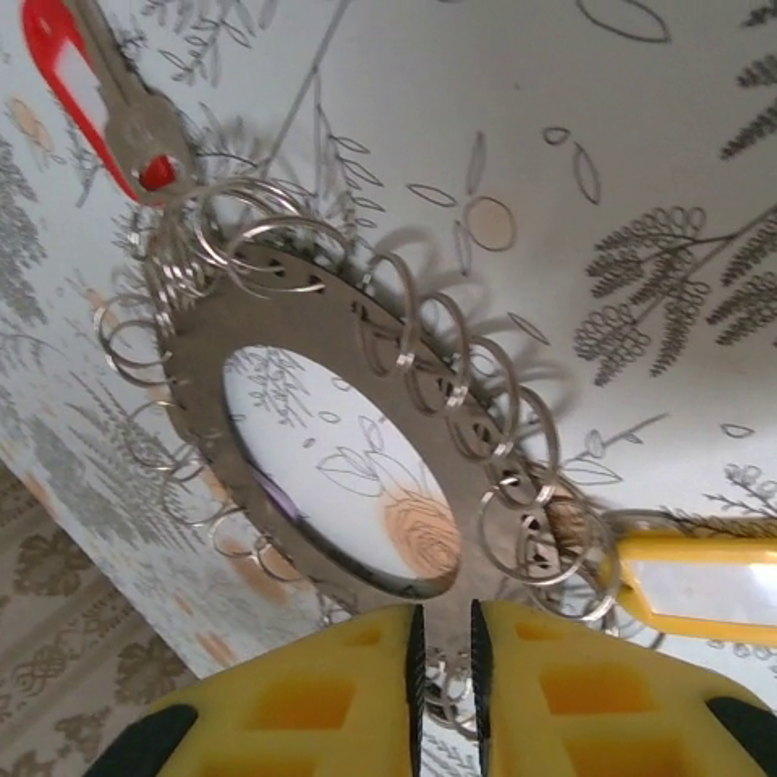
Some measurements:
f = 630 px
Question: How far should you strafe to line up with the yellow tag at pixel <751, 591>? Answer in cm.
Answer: right 5.1 centimeters

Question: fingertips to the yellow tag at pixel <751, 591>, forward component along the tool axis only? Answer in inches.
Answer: roughly 0.4 inches

